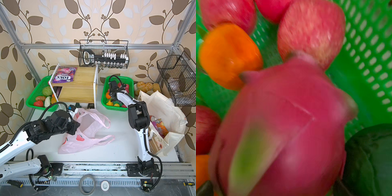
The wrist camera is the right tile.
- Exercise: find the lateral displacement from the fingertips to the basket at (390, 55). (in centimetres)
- right 8.5 cm
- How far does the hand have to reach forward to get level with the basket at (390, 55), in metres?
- approx. 0.042 m
